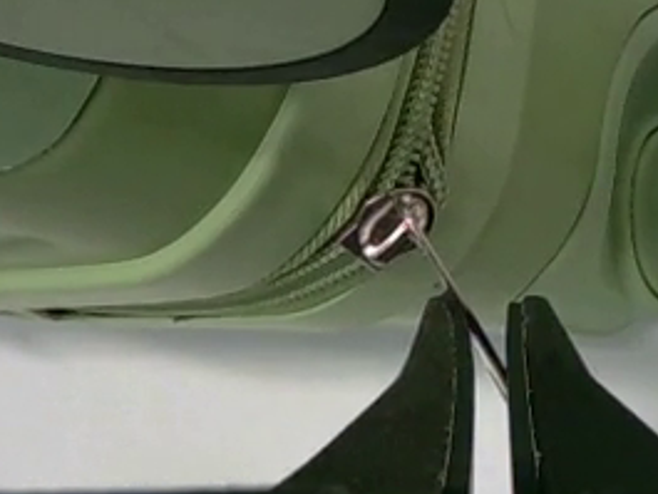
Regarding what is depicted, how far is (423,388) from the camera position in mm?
108

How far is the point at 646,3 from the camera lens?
0.645ft

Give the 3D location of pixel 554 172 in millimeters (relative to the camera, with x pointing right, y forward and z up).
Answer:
(42, 176, 14)

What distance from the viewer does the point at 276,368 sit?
35.0cm

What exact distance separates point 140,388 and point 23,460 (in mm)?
90

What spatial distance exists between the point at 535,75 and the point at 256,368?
0.211 meters

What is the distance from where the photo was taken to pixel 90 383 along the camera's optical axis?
44.0 centimetres

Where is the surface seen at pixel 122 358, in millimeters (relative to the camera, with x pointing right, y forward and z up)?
(-82, 425, -45)

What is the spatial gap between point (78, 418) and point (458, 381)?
0.358m

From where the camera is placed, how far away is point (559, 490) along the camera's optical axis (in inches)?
3.06

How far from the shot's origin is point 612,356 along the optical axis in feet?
0.800

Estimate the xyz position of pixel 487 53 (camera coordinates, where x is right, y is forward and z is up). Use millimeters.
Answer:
(26, 160, 32)

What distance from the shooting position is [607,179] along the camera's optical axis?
19.0 cm

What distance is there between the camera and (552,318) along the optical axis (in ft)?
0.433

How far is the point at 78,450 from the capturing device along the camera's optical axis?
0.438m
